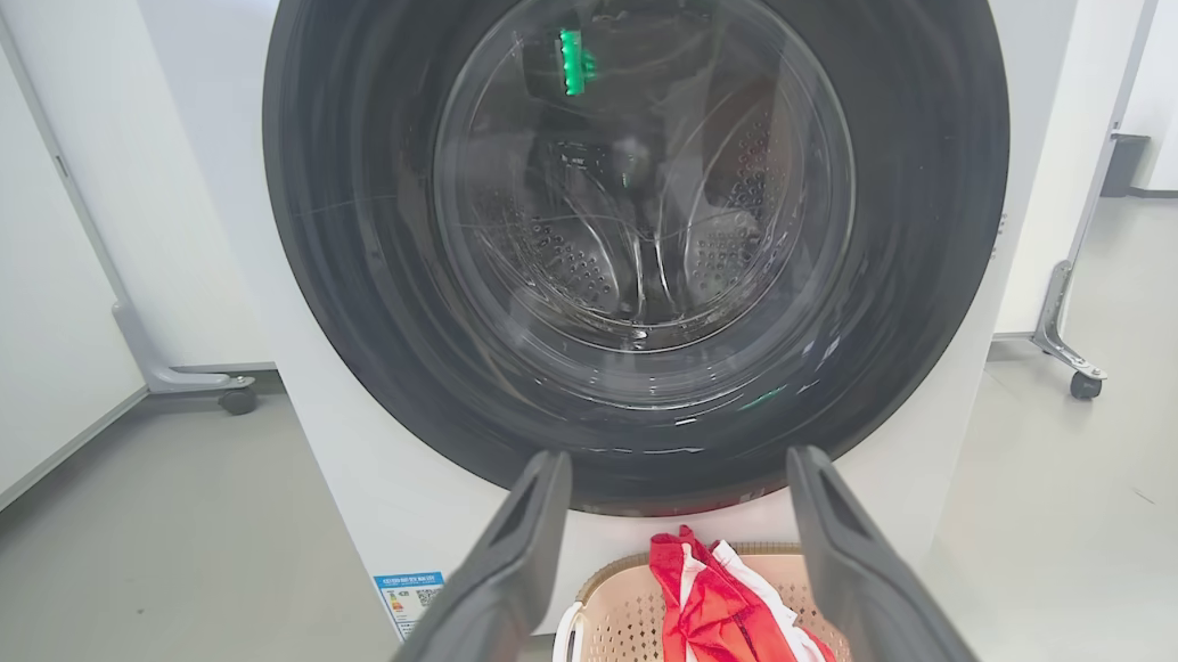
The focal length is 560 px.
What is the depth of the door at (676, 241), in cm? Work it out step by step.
True size ≈ 47.5 cm
Edge pixels: (281, 241), (991, 241)
Size in pixels = 991 - 281 = 710 px
Distance from the camera = focal length · true size / size in pixels = 560 · 47.5 / 710 = 37.5 cm
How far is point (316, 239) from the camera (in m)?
0.351
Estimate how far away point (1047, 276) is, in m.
1.105
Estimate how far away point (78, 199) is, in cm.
80.0
